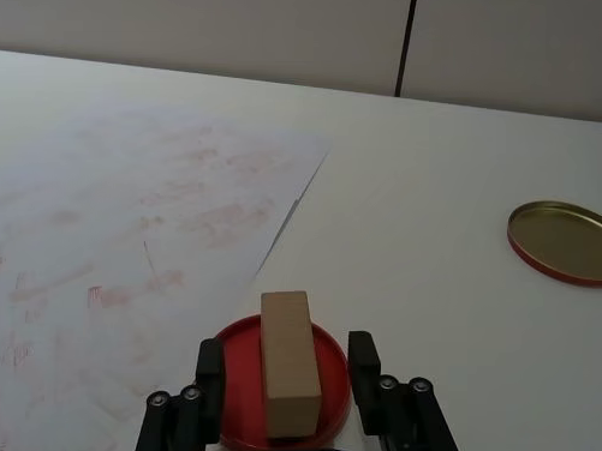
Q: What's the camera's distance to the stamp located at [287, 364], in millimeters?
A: 163 mm.
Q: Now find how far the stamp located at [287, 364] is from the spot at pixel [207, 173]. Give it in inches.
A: 7.3 in.
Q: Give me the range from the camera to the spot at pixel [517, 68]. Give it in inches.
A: 15.2 in.
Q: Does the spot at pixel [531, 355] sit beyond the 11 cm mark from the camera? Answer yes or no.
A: Yes.
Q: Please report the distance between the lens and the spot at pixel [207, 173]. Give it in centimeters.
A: 31.8 cm.
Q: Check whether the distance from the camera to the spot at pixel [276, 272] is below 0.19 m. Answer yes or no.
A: No.
